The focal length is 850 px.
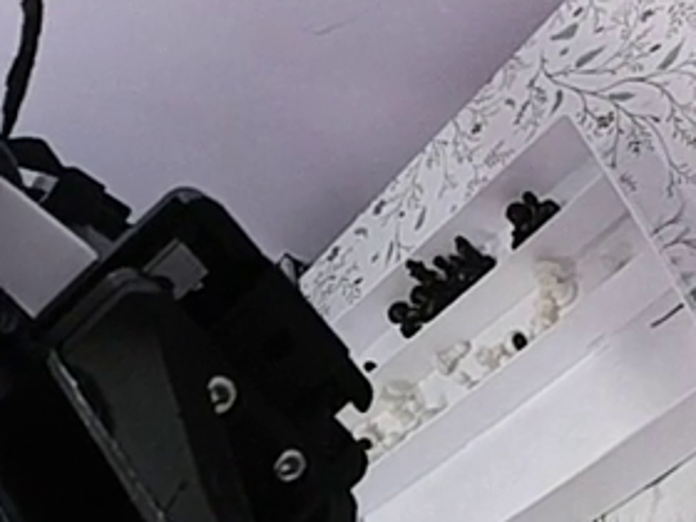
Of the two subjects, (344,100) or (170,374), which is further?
(344,100)

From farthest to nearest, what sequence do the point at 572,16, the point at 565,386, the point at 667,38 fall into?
the point at 572,16
the point at 667,38
the point at 565,386

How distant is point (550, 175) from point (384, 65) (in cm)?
28.5

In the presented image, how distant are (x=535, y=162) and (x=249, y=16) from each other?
33.2 cm

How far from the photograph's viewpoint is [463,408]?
1.570 ft

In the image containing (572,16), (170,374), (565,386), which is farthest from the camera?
(572,16)

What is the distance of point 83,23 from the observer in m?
0.747

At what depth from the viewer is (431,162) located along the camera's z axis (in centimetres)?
75.7

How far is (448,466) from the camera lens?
0.495 metres

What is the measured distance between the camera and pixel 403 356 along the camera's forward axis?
0.560m

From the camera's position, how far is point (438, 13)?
2.584 ft

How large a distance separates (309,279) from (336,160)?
0.417 feet

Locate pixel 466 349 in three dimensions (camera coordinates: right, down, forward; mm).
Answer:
(77, 56, 549)

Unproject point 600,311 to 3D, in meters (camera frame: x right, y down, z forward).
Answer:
(0.137, 0.025, 0.446)

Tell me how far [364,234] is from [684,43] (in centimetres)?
34.5

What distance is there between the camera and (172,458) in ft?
0.380

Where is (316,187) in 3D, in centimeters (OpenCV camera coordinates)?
(-3.1, -7.4, 86.3)

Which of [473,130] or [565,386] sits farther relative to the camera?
[473,130]

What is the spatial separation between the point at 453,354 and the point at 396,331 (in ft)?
0.285

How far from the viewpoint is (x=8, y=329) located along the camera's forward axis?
0.156 m

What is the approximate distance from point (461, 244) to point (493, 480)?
0.188 m

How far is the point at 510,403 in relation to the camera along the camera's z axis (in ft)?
1.565
